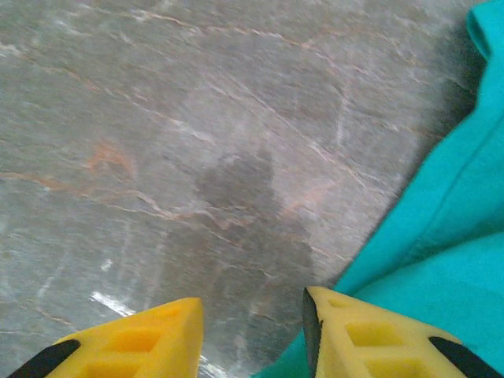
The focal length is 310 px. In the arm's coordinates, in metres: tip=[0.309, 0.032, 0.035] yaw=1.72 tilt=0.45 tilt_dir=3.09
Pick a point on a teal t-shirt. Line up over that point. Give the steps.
Teal t-shirt: at (429, 265)
Where the gripper would land: (246, 279)
Offset right in the picture ≈ 0.064 m
Offset up in the picture ≈ 0.007 m
Picture right, in the arm's axes = (cos(yaw), sin(yaw)) = (cos(1.72), sin(1.72)) = (-0.149, 0.989)
Picture up, in the arm's axes = (-sin(yaw), cos(yaw)) = (-0.989, -0.149)
Move = offset right × picture right + offset up × picture up = 0.064 × (-0.149, 0.989) + 0.007 × (-0.989, -0.149) = (-0.016, 0.062) m
New position = tip + move = (0.309, 0.032) + (-0.016, 0.062) = (0.293, 0.094) m
Distance to move = √((-0.016)² + 0.062²) = 0.064 m
Already lined up (within 0.02 m)? 0.064 ≥ 0.02, so no
